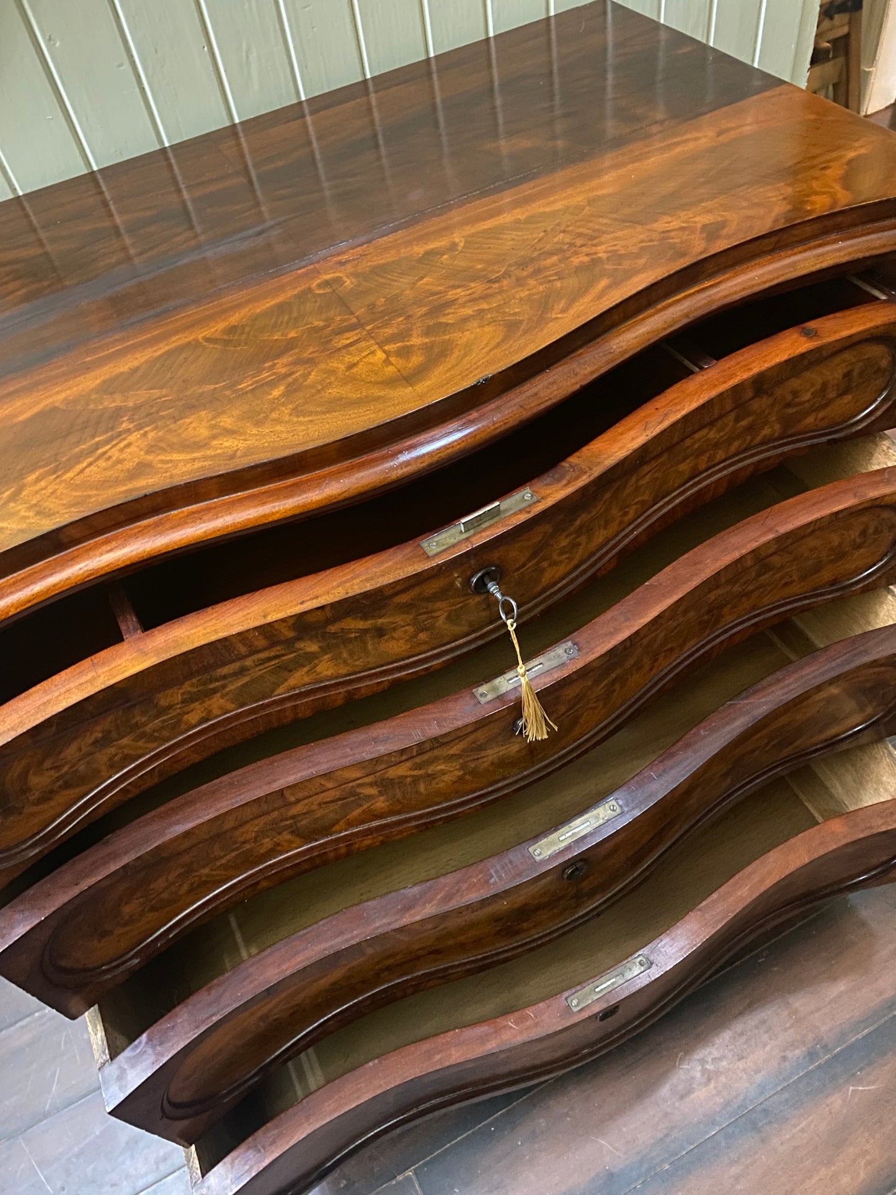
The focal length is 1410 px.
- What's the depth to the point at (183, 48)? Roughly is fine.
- About 50 inches
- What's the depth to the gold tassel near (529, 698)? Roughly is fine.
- About 39 inches
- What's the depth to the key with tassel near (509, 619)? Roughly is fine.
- About 39 inches
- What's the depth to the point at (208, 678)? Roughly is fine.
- About 37 inches
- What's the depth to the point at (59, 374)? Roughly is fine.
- About 39 inches
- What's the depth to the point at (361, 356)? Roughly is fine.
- About 38 inches
